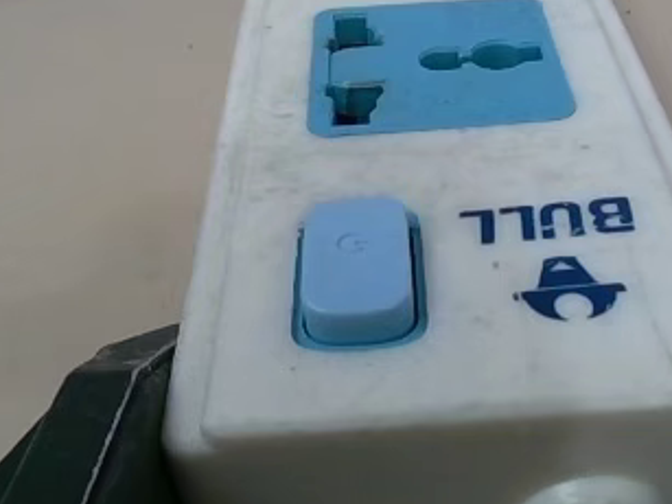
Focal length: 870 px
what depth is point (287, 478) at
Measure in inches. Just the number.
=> 2.9
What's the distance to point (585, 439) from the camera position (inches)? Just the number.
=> 2.9
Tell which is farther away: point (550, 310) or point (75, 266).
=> point (75, 266)
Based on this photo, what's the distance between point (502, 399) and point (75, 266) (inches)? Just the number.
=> 3.6
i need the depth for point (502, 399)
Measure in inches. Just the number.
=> 2.8
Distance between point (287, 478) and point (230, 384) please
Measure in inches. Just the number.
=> 0.4
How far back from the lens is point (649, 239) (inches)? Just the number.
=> 3.3
